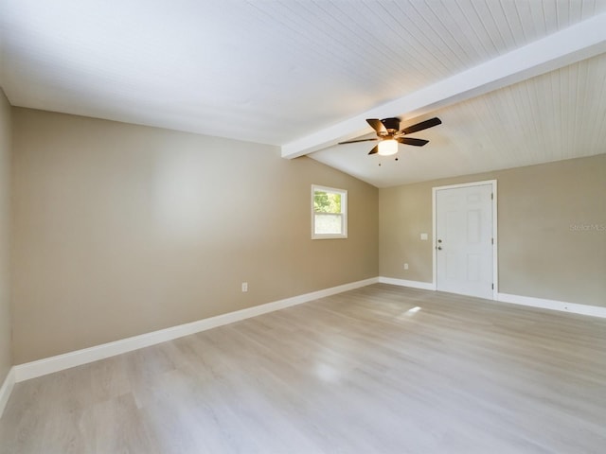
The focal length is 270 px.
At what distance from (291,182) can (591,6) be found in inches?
140

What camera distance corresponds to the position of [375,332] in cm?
339

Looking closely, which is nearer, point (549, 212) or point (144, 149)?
point (144, 149)

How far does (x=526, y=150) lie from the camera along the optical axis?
390cm

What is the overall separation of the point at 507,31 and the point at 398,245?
4.68 meters

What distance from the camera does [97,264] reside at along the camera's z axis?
282 centimetres

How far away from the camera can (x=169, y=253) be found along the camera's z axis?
3.28 metres

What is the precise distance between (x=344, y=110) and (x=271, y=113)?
32.5 inches

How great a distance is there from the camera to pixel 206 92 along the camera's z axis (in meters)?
2.53

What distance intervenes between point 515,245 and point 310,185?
12.0ft

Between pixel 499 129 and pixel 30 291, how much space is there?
17.7 ft

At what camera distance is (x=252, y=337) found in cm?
328

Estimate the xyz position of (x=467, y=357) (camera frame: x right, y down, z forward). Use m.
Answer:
(1.66, 1.32, 2.71)

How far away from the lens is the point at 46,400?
6.97ft

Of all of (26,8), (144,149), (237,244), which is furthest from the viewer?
(237,244)

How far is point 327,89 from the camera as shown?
2557 millimetres

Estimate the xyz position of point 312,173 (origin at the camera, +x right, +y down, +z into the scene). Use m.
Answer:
(0.18, -0.98, 4.93)

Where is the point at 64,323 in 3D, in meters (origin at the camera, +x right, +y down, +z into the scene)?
(-2.34, 0.95, 2.65)

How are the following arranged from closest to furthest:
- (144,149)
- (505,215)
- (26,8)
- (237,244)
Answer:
(26,8)
(144,149)
(237,244)
(505,215)

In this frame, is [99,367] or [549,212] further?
[549,212]

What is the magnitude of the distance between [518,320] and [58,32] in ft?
18.4

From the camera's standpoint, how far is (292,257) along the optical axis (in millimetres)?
4559
